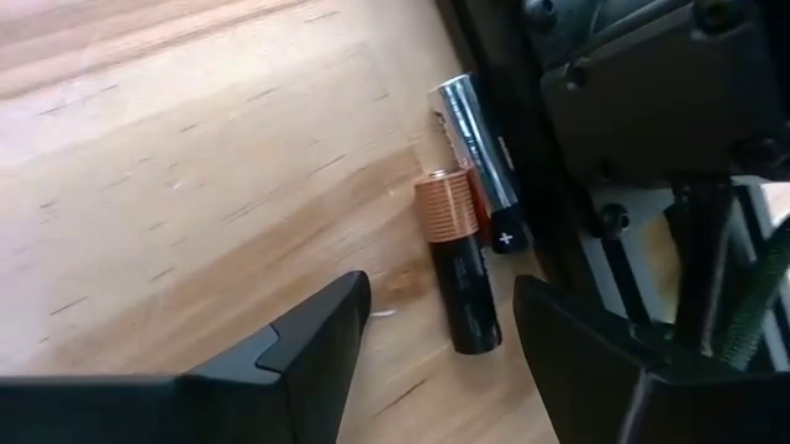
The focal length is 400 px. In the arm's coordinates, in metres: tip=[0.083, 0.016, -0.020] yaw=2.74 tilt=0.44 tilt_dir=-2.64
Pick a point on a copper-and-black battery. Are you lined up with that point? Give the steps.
Copper-and-black battery: pixel (457, 265)
Spot straight below the gripper: (442, 289)
Offset right in the image ≈ 0.000 m
Offset up in the image ≈ 0.008 m
Image right, in the arm's axes = (cos(yaw), sin(yaw)) = (cos(2.74), sin(2.74)) = (-0.920, 0.391)
Image up, in the arm's axes = (-sin(yaw), cos(yaw)) = (-0.391, -0.920)
Move = offset right * image right + offset up * image up = 0.000 * (-0.920, 0.391) + 0.008 * (-0.391, -0.920) = (-0.003, -0.007) m
Goal = tip + move = (0.083, 0.016) + (-0.003, -0.007) = (0.080, 0.009) m
Distance to move = sqrt((-0.003)^2 + (-0.007)^2) = 0.008 m
Lined up (within 0.02 m)? 0.008 < 0.02, so yes
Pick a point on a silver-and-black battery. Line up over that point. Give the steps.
Silver-and-black battery: pixel (479, 160)
Spot straight below the gripper: (442, 289)
Offset right in the image ≈ 0.005 m
Offset up in the image ≈ 0.034 m
Image right, in the arm's axes = (cos(yaw), sin(yaw)) = (cos(2.74), sin(2.74)) = (-0.920, 0.391)
Image up, in the arm's axes = (-sin(yaw), cos(yaw)) = (-0.391, -0.920)
Move = offset right * image right + offset up * image up = 0.005 * (-0.920, 0.391) + 0.034 * (-0.391, -0.920) = (-0.018, -0.029) m
Goal = tip + move = (0.083, 0.016) + (-0.018, -0.029) = (0.065, -0.013) m
Distance to move = sqrt((-0.018)^2 + (-0.029)^2) = 0.034 m
Already lined up (within 0.02 m)? 0.034 >= 0.02, so no
